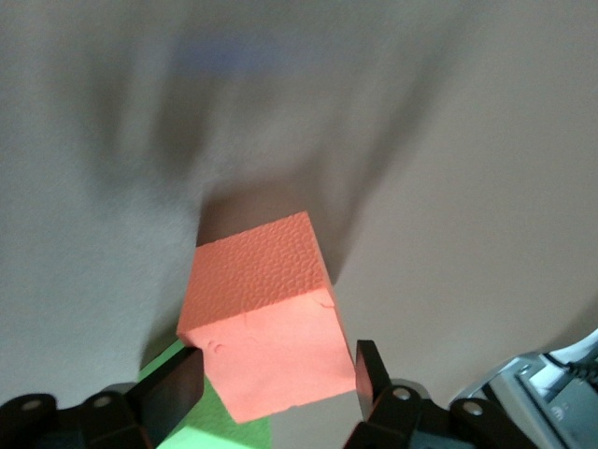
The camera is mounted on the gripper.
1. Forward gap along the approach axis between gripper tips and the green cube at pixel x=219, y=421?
Counting only the direction the gripper points, the green cube at pixel x=219, y=421 is ahead of the jaw tips by 9 millimeters.
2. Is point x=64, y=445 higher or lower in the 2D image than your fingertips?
Point x=64, y=445 is lower in the 2D image.
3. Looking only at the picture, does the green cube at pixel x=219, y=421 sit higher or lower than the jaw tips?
The green cube at pixel x=219, y=421 is lower in the picture.
